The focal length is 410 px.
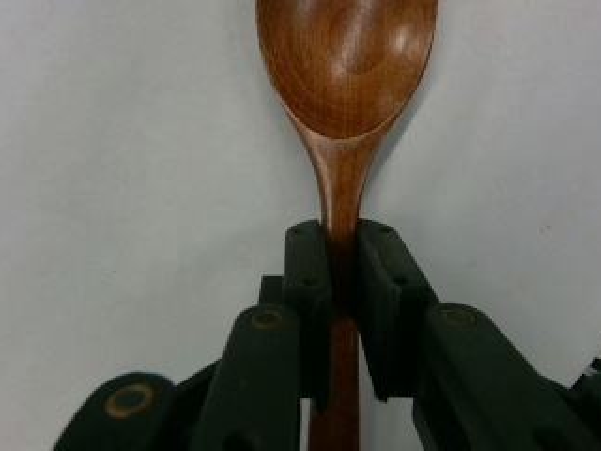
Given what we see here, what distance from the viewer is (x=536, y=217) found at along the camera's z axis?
112mm

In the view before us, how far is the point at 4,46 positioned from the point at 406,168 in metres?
0.116

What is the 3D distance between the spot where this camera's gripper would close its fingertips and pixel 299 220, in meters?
0.014

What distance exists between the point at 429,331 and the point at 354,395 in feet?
0.116

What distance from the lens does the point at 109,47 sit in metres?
0.111

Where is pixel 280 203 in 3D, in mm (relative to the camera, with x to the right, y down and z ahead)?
(-5, -6, 114)

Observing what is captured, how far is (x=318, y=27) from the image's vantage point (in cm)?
8.4

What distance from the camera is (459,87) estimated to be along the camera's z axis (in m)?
0.109

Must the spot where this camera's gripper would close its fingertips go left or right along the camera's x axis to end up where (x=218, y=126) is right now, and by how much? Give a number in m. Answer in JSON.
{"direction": "left", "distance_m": 0.034}

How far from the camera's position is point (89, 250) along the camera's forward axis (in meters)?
0.118

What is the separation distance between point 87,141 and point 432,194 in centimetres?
9.8

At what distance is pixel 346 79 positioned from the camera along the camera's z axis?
0.283ft

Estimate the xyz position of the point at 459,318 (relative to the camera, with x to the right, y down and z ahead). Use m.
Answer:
(0.027, 0.016, 0.069)

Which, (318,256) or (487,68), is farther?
(487,68)

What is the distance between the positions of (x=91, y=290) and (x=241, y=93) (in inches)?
2.83

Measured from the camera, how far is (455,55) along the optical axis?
108 millimetres

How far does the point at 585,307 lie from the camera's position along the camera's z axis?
4.50 inches

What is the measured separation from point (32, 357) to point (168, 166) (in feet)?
0.234

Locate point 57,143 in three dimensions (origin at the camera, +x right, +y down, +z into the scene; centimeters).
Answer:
(-6.9, -2.3, 11.5)

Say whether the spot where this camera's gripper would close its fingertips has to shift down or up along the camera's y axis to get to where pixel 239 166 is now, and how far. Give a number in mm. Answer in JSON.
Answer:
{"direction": "up", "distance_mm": 23}

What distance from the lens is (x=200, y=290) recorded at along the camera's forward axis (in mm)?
118

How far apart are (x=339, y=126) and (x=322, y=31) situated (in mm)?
20

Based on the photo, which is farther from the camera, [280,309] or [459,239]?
[459,239]

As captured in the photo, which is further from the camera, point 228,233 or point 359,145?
point 228,233

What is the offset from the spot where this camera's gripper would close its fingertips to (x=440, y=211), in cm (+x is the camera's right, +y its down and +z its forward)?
(2.8, -1.1, 0.1)
